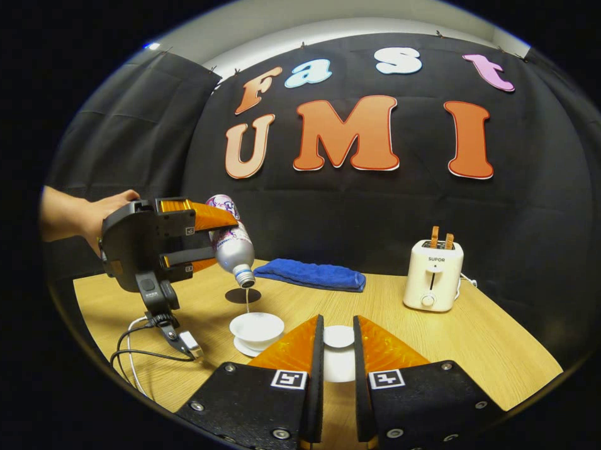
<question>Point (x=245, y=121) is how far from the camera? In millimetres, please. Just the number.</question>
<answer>865</answer>
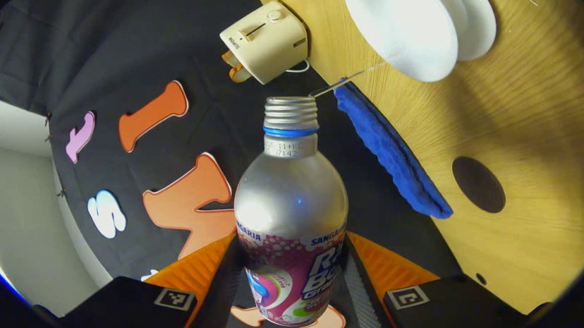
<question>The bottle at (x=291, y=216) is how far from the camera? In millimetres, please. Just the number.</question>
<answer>94</answer>
